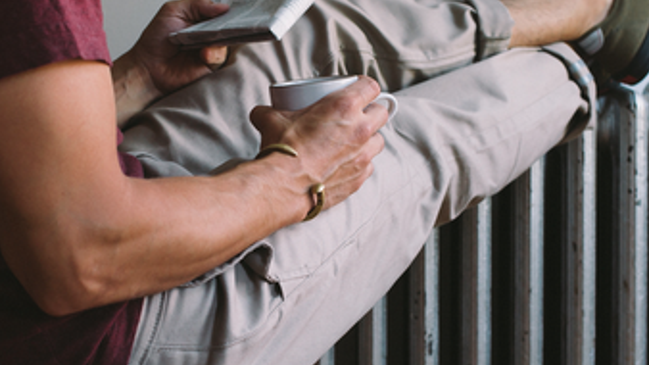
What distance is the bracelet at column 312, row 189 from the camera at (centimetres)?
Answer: 112.8 cm
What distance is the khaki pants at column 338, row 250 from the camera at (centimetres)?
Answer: 115.9 cm
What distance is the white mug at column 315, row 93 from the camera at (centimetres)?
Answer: 118.5 cm
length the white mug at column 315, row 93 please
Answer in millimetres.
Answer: 125 mm
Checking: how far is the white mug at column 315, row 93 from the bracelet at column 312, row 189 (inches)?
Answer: 4.4 in
